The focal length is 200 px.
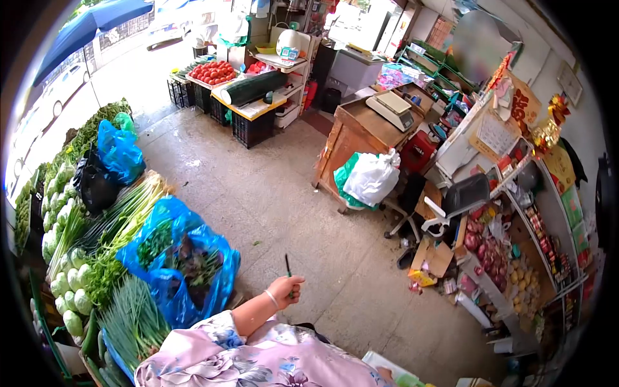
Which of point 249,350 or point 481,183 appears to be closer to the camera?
point 249,350

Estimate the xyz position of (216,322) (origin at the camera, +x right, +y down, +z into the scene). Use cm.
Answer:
(-19.1, 24.3, 31.7)

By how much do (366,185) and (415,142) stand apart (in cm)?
128.8

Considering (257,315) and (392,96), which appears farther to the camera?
(392,96)

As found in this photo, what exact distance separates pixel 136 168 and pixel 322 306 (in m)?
1.502

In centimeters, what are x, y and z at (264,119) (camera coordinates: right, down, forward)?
(-41.6, -74.9, 166.2)

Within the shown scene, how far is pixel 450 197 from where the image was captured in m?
1.465

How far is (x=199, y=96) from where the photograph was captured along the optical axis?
180.5cm

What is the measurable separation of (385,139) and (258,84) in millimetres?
1169

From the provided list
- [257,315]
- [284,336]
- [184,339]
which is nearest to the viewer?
[184,339]

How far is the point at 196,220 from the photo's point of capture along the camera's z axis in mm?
745

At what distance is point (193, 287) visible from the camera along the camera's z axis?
0.543m

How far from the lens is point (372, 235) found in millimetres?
1632

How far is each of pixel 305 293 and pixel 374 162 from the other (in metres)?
0.968

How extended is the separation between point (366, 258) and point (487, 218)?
105.9 centimetres

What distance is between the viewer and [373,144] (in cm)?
109.9

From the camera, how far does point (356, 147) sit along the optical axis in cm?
121.2

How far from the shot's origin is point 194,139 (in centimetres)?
177.7

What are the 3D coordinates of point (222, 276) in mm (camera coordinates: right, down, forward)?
(-309, 261, 613)

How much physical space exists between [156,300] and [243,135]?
63.47 inches

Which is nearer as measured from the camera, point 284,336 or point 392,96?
point 284,336

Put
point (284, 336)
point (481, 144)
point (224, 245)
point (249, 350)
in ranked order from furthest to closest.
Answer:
point (481, 144), point (224, 245), point (284, 336), point (249, 350)

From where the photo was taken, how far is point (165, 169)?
1554 mm
